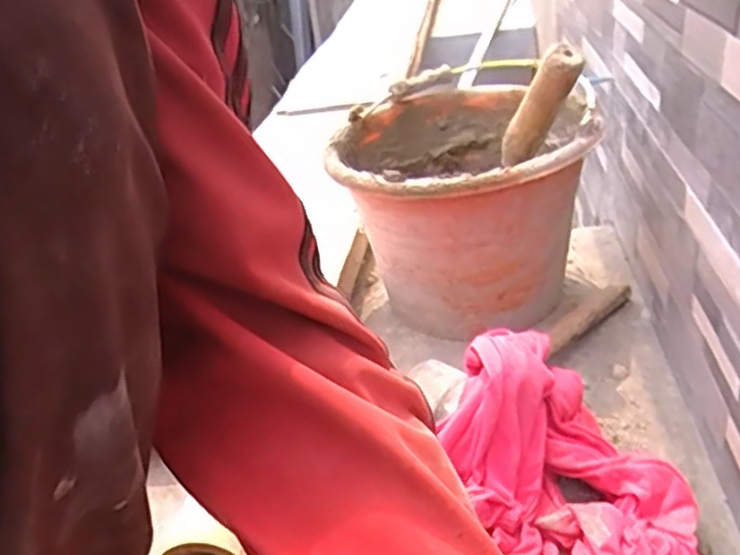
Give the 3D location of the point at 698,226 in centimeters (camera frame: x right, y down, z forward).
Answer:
(24.9, -3.9, 53.8)

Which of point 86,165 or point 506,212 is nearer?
point 86,165

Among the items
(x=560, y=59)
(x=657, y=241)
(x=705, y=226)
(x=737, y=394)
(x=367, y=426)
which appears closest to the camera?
(x=367, y=426)

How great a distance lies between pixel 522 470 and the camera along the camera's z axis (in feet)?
1.602

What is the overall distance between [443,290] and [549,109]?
7.49 inches

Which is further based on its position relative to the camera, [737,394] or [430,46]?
[430,46]

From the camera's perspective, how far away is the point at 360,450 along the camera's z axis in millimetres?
275

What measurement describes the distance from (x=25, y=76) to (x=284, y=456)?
0.602 feet

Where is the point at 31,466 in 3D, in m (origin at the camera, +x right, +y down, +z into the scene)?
(-0.089, 0.050, 0.186)

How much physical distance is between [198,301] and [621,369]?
470 mm

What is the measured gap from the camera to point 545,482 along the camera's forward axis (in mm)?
502

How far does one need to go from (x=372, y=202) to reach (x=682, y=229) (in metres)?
0.263

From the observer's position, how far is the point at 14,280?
16.0 centimetres

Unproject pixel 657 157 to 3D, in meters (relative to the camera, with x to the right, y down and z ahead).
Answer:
(0.264, -0.110, 0.650)

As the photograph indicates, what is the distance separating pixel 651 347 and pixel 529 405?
228mm

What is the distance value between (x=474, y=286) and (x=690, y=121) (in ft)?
0.763

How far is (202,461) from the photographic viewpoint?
0.293 m

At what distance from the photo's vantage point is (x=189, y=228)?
0.263 metres

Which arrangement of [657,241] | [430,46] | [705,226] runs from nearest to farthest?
[705,226] → [657,241] → [430,46]

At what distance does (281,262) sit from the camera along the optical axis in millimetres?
292

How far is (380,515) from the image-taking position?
274mm

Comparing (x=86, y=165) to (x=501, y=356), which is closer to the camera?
(x=86, y=165)

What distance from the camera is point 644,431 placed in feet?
1.883
